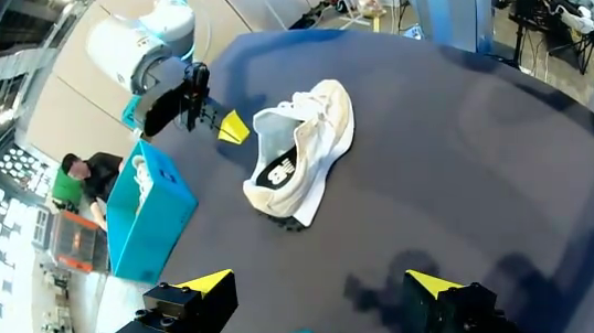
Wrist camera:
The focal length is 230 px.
Prompt: How far from the camera would you say the box at [141, 236] is?
Response: I'd estimate 0.44 m.

Prompt: How wide is the white shoe from the gripper's point of view?
Response: About 0.15 m.

Prompt: Distance of the box at [141, 236] relative to the insole at [276, 174]?
Response: Roughly 0.40 m.

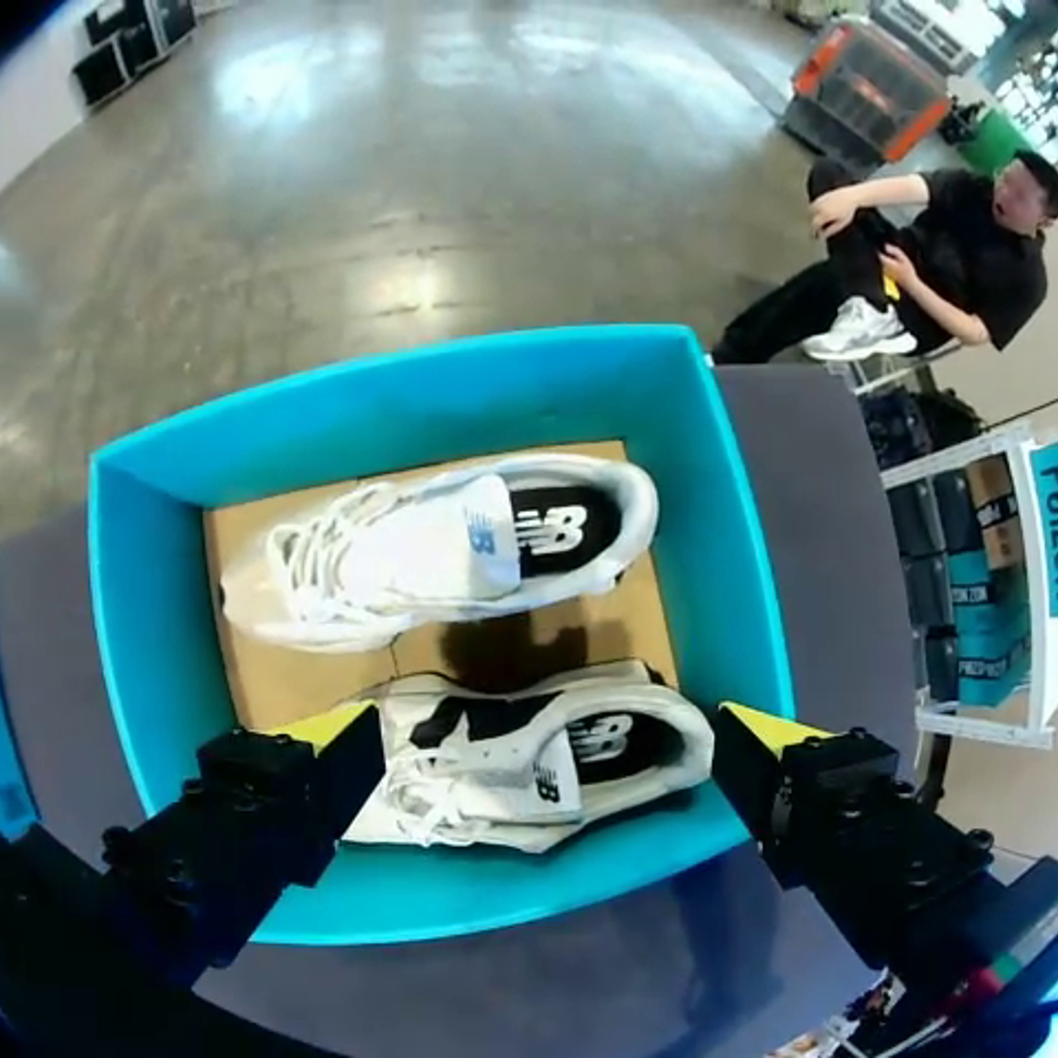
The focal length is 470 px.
Prompt: How far from the camera would you say the black insole at [567, 523] is?
Response: I'd estimate 0.30 m.

Prompt: How wide is the white tongue at [448, 545] from the gripper's point of view?
Response: About 0.05 m.

Prompt: Distance of the white tongue at [448, 545] relative to the sneaker at [865, 331]?
Response: Roughly 1.03 m.

